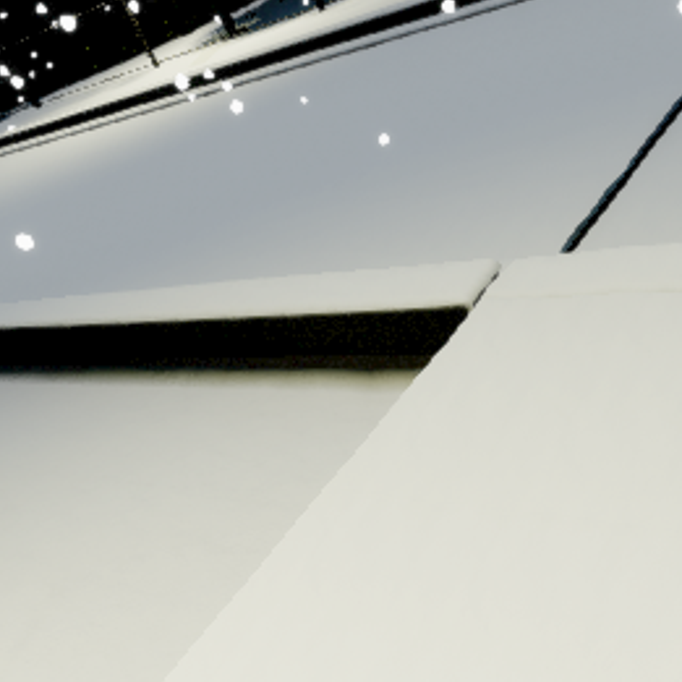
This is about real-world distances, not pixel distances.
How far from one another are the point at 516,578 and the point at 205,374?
3.69 metres

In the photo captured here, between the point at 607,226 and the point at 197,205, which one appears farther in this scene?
the point at 197,205

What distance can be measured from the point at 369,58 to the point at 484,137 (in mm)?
5316

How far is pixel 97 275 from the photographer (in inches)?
317

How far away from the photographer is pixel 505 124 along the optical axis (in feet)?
22.4

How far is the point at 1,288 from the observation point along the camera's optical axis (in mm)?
9193

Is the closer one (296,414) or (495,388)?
(495,388)

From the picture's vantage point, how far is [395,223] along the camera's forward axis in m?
5.96

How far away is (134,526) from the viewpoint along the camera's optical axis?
437 centimetres

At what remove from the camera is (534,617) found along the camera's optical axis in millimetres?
2087

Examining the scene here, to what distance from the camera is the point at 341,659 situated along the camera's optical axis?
2267 millimetres

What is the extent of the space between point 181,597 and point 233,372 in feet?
6.75

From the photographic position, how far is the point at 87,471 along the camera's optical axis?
515cm

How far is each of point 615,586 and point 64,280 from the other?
7217mm

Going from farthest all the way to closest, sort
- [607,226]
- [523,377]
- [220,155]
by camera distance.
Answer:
[220,155] > [607,226] > [523,377]

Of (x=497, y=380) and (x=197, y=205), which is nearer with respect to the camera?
(x=497, y=380)

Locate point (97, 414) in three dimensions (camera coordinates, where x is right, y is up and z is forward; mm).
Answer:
(-1606, -540, 5865)

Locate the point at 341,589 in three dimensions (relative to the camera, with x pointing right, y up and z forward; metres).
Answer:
(0.01, -0.78, 2.54)

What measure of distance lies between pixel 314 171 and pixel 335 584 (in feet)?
19.4

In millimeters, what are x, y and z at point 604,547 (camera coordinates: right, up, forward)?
(736, -575, 2194)

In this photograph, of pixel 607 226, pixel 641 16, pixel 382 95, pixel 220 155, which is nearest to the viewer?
pixel 607 226

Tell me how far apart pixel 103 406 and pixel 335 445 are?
2.35m

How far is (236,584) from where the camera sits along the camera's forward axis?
3.57m
